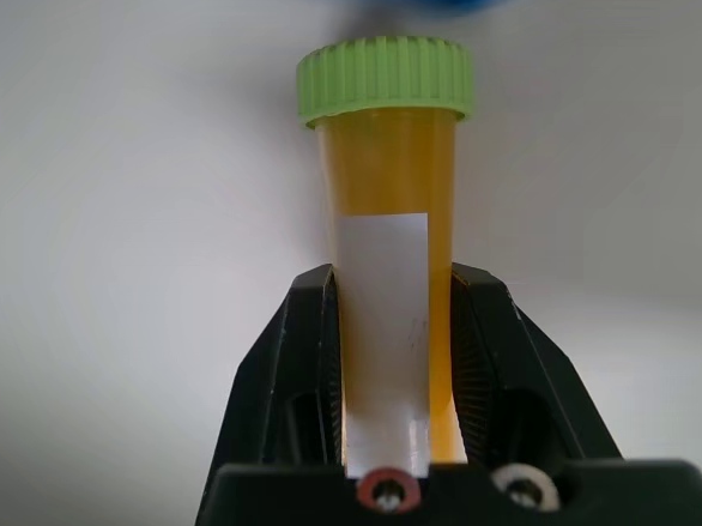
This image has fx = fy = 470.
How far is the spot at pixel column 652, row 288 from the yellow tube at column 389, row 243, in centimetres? 7.0 cm
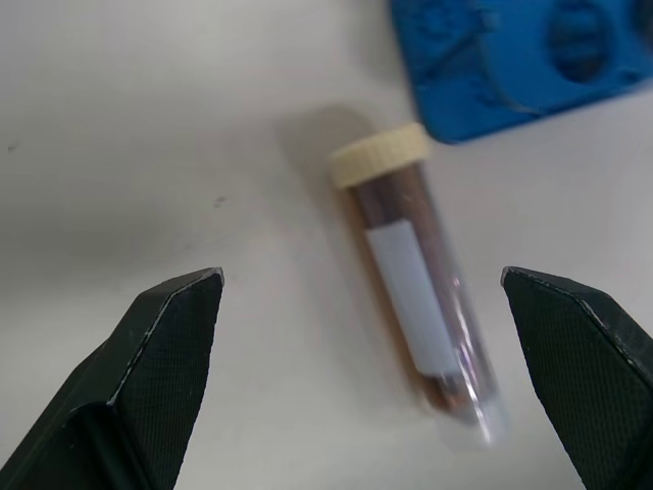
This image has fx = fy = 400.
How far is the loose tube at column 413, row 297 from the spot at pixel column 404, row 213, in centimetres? 2.9 cm
